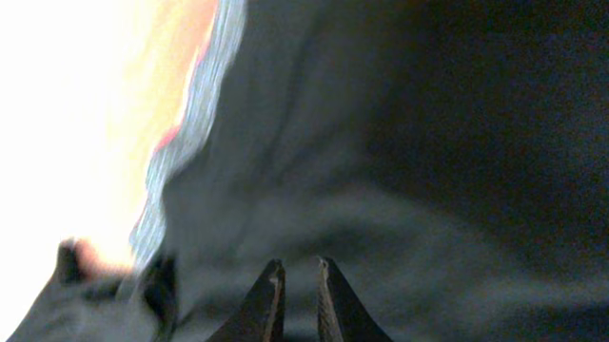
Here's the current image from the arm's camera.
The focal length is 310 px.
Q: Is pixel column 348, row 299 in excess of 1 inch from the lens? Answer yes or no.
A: yes
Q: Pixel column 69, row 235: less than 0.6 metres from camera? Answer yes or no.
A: yes
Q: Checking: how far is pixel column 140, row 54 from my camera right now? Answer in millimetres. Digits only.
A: 269
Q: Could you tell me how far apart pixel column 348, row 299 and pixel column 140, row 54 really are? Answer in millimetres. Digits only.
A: 283
